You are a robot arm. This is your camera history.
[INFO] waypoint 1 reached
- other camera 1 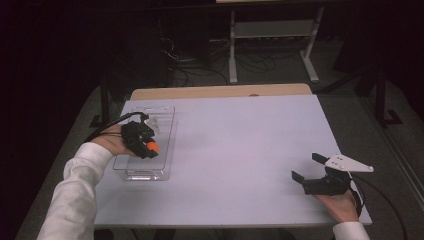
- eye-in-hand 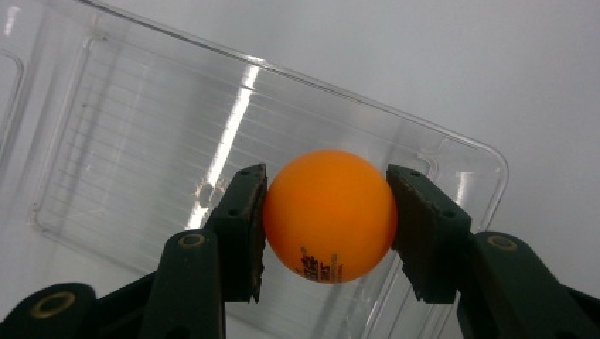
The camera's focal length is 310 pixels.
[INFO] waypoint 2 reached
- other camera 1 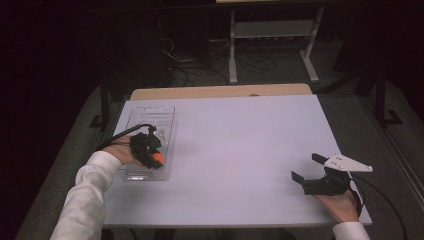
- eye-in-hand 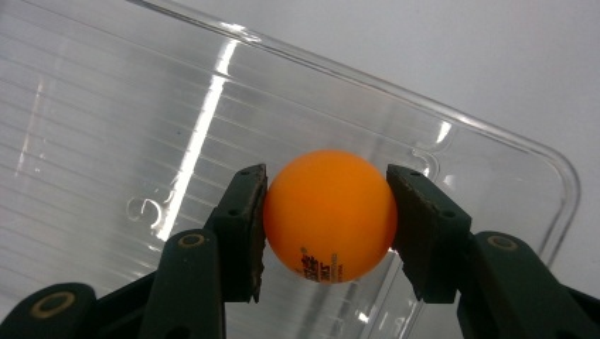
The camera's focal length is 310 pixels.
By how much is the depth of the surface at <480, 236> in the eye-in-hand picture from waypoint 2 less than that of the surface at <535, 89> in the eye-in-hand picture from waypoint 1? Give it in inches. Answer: 4.3
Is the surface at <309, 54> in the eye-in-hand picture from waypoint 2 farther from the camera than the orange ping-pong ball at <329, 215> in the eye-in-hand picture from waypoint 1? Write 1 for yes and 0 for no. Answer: 1
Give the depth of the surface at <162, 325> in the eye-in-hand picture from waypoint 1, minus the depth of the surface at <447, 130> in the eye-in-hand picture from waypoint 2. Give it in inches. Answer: -3.8
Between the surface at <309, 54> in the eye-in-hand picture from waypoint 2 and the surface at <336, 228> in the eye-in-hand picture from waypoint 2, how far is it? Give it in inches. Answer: 4.0
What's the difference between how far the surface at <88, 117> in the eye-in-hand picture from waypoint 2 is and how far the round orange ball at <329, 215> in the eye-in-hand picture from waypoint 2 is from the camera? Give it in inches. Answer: 3.4
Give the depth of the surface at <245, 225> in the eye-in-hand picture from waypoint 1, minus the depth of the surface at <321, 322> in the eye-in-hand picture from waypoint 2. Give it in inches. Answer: -3.3
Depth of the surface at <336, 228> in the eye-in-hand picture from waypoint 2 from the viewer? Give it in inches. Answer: 2.7
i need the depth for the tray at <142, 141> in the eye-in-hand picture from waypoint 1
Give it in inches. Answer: 8.5
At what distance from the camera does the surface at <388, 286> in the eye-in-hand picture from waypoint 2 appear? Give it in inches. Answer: 5.9
